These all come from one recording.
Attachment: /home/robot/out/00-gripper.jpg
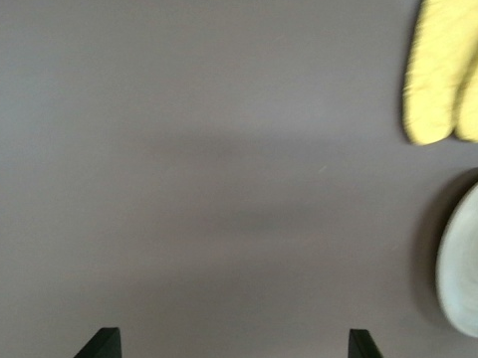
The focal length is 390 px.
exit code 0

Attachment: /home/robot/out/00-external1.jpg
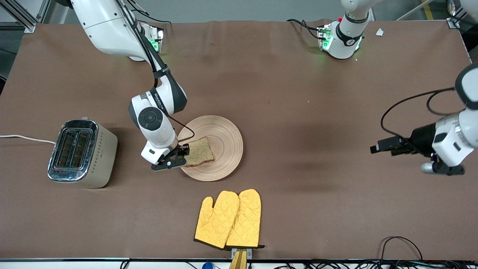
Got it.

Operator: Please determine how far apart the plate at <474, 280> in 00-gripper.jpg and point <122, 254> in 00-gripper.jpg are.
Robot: ~596 millimeters
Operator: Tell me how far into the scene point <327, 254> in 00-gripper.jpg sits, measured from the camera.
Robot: ~557 millimeters
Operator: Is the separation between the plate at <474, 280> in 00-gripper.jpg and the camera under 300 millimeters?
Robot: no
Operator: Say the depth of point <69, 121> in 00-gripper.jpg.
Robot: ~428 millimeters
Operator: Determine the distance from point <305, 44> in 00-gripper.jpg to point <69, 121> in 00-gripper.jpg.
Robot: ~301 millimeters
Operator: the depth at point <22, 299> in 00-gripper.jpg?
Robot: ~431 millimeters
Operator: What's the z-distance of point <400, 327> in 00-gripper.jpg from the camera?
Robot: ~624 millimeters
